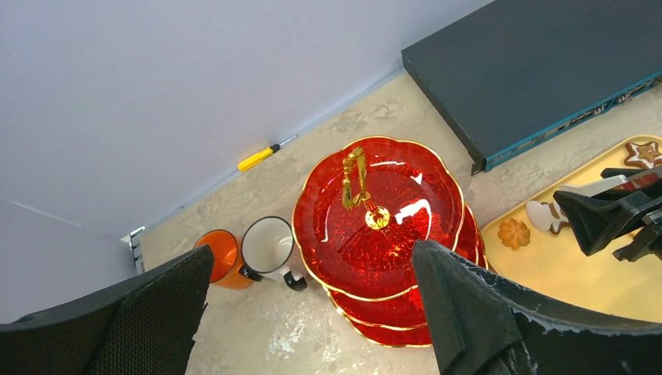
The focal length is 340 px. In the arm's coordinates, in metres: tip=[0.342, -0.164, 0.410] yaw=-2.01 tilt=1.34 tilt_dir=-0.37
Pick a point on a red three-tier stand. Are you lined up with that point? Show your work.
Red three-tier stand: at (344, 235)
Where the gripper would land if lowered straight down: (396, 319)
Offset right in the image ~ -0.033 m
Offset up in the image ~ 0.068 m
Image right, in the arm's axes = (cos(yaw), sin(yaw)) = (cos(-2.01), sin(-2.01)) = (-0.425, -0.905)
Image up, in the arm's axes = (-sin(yaw), cos(yaw)) = (0.905, -0.425)
Move = offset right * image right + offset up * image up = -0.033 * (-0.425, -0.905) + 0.068 * (0.905, -0.425) = (0.076, 0.001) m
New position = tip + move = (0.342, -0.164) + (0.076, 0.001) = (0.418, -0.163) m
Length of the move = sqrt(0.076**2 + 0.001**2) = 0.076 m
Lined up (within 0.02 m)? 0.076 >= 0.02, so no
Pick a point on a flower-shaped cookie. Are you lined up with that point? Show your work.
Flower-shaped cookie: at (514, 233)
Where the gripper would land if lowered straight down: (396, 319)
Offset right in the image ~ 0.163 m
Offset up in the image ~ 0.128 m
Image right, in the arm's axes = (cos(yaw), sin(yaw)) = (cos(-2.01), sin(-2.01)) = (-0.425, -0.905)
Image up, in the arm's axes = (-sin(yaw), cos(yaw)) = (0.905, -0.425)
Move = offset right * image right + offset up * image up = 0.163 * (-0.425, -0.905) + 0.128 * (0.905, -0.425) = (0.047, -0.202) m
New position = tip + move = (0.342, -0.164) + (0.047, -0.202) = (0.389, -0.366) m
Length of the move = sqrt(0.047**2 + (-0.202)**2) = 0.207 m
Lined up (within 0.02 m)? 0.207 >= 0.02, so no
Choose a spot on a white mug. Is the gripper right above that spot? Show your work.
White mug: at (268, 246)
Where the gripper would land if lowered straight down: (396, 319)
Offset right in the image ~ -0.206 m
Offset up in the image ~ 0.130 m
Image right, in the arm's axes = (cos(yaw), sin(yaw)) = (cos(-2.01), sin(-2.01)) = (-0.425, -0.905)
Image up, in the arm's axes = (-sin(yaw), cos(yaw)) = (0.905, -0.425)
Move = offset right * image right + offset up * image up = -0.206 * (-0.425, -0.905) + 0.130 * (0.905, -0.425) = (0.205, 0.131) m
New position = tip + move = (0.342, -0.164) + (0.205, 0.131) = (0.547, -0.033) m
Length of the move = sqrt(0.205**2 + 0.131**2) = 0.243 m
Lined up (within 0.02 m)? 0.243 >= 0.02, so no
